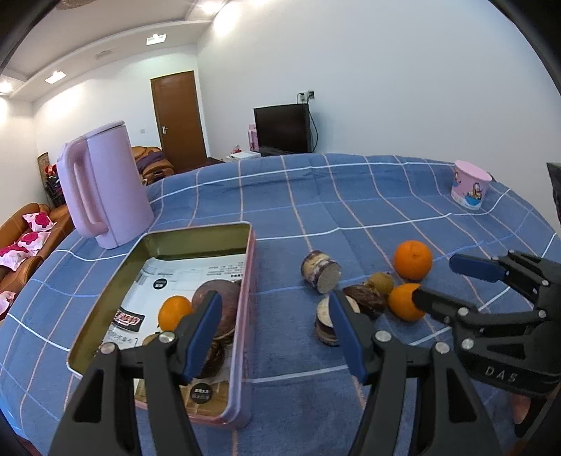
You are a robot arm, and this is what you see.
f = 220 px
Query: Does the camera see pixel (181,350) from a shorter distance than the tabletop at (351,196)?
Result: Yes.
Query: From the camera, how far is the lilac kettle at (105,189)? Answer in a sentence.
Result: Measured from the camera, the lilac kettle at (105,189) is 26.8 cm away.
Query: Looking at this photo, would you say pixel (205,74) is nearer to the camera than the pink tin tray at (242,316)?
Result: No.
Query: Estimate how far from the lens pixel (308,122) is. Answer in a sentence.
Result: The estimated depth of pixel (308,122) from the camera is 144.5 cm.
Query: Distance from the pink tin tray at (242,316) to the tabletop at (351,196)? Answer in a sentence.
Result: As the crow flies, the tabletop at (351,196) to the pink tin tray at (242,316) is 31.6 cm.
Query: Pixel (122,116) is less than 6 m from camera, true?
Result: Yes.
